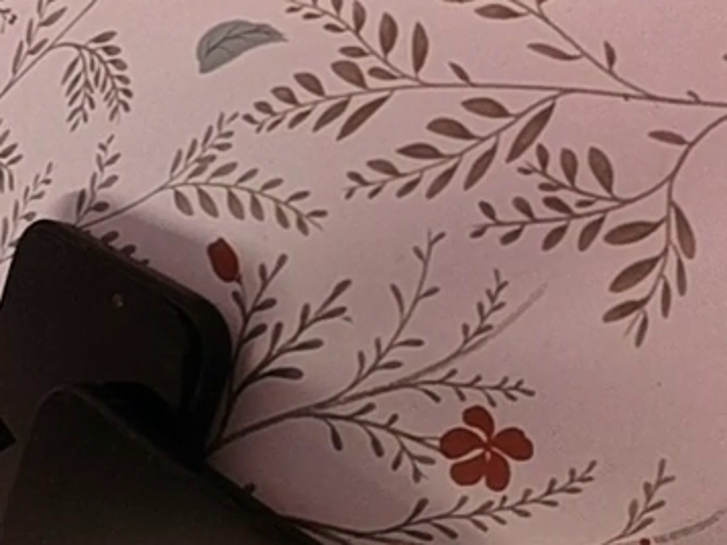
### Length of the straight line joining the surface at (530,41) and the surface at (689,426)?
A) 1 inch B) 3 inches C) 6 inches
B) 3 inches

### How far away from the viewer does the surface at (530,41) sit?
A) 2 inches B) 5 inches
B) 5 inches

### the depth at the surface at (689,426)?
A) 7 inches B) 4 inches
B) 4 inches

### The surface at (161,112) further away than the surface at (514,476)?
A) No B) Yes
B) Yes

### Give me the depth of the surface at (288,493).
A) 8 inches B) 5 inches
B) 5 inches

